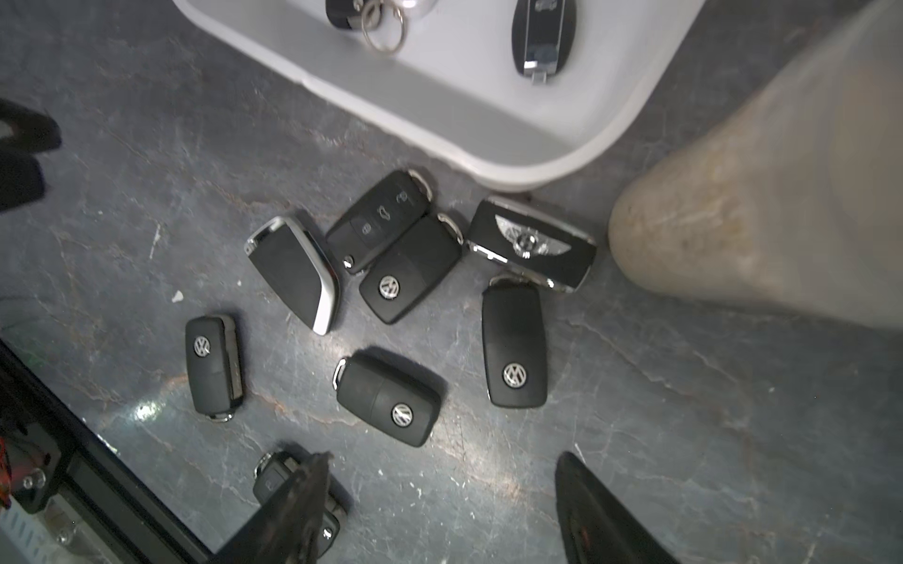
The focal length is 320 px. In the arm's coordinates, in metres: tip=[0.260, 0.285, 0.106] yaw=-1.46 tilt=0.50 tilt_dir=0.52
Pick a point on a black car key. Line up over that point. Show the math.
Black car key: pixel (385, 398)
Going straight down, the gripper lands at: (478, 368)
Offset right in the picture ≈ -0.052 m
Offset up in the picture ≈ -0.015 m
Picture right, in the arm's axes = (cos(yaw), sin(yaw)) = (cos(-1.46), sin(-1.46)) = (0.111, -0.994)
Picture up, in the arm's axes = (-sin(yaw), cos(yaw)) = (0.994, 0.111)
Move = offset right · picture right + offset up · picture up = -0.052 · (0.111, -0.994) + (-0.015) · (0.994, 0.111) = (-0.021, 0.050) m
Target = tip + move = (0.260, 0.285) + (-0.021, 0.050) = (0.239, 0.335) m
Distance to move = √((-0.021)² + 0.050²) = 0.054 m
Lined up to begin with (within 0.02 m)? 0.054 ≥ 0.02, so no
